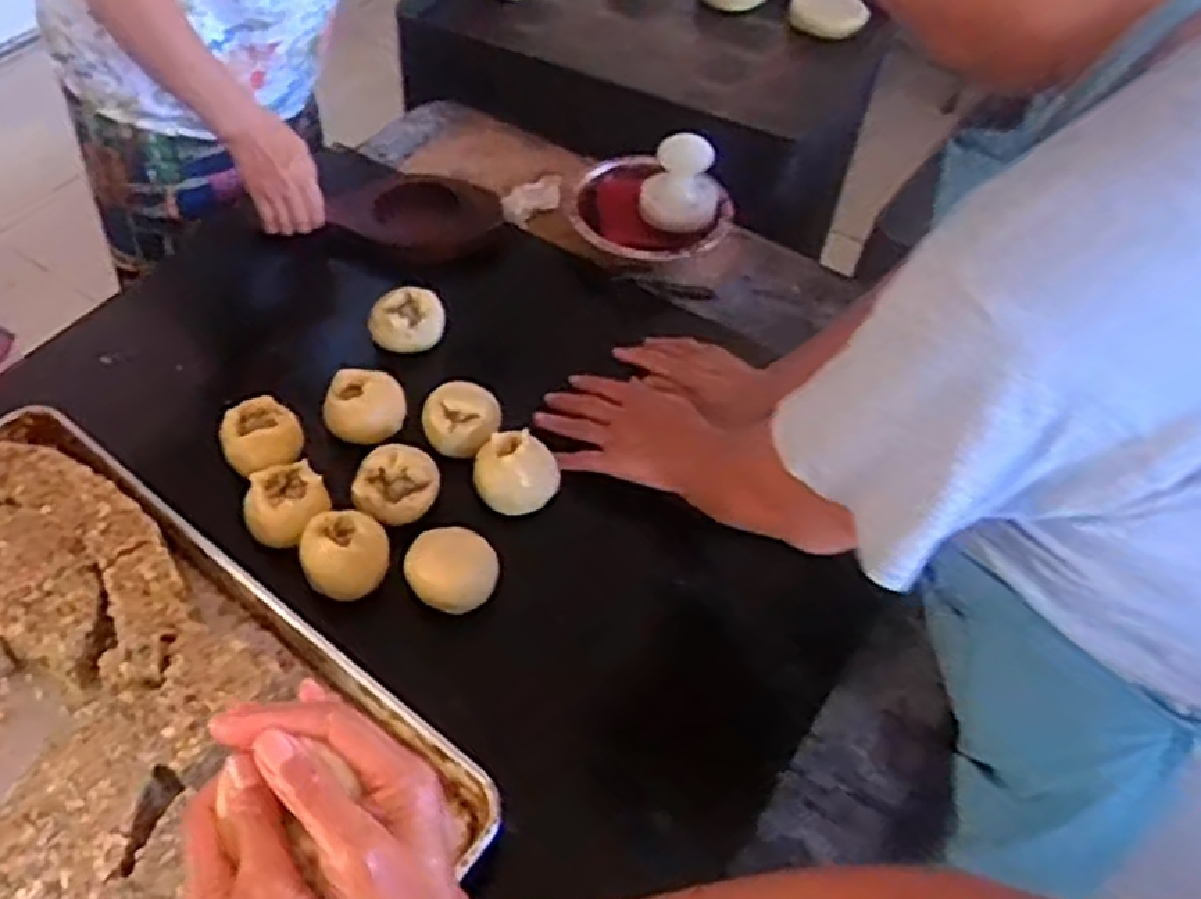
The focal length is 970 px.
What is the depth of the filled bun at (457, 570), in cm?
84.3
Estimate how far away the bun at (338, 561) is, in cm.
84.0
